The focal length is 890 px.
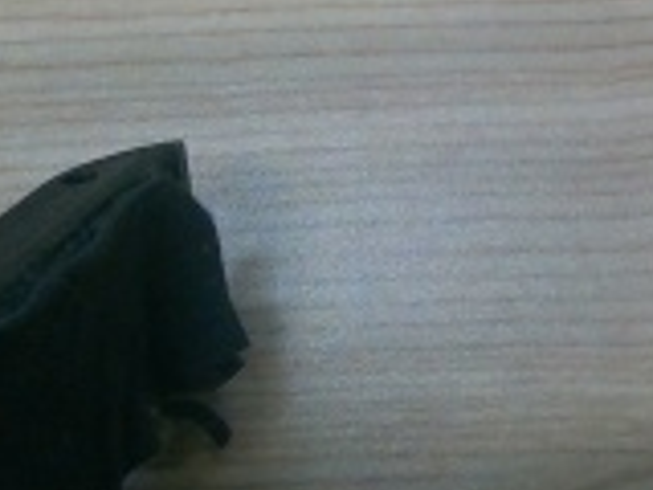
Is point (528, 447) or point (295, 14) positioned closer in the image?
point (528, 447)

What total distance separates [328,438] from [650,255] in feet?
0.141

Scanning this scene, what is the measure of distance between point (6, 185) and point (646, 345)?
0.082 m

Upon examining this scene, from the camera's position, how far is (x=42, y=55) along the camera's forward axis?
0.127 metres

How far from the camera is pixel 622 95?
109mm

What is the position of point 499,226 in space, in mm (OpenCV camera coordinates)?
(21, -2, 107)

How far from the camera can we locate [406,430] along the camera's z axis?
4.03 inches

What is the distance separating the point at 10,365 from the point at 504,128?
0.212ft

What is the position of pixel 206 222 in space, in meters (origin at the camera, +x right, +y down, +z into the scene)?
(-0.011, -0.002, 0.091)

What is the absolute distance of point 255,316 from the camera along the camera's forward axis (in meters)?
0.110

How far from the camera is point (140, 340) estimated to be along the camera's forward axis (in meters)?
0.087

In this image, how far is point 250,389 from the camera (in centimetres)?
10.7

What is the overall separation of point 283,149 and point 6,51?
0.041 m

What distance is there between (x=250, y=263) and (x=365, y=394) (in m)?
0.021

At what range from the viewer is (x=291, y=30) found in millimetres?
121

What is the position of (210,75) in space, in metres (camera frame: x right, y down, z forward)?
(-0.015, -0.022, 0.121)

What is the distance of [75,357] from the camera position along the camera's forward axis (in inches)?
3.00

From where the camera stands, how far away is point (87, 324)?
0.254 ft

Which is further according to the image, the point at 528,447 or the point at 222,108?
the point at 222,108

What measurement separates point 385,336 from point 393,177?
2.0 centimetres
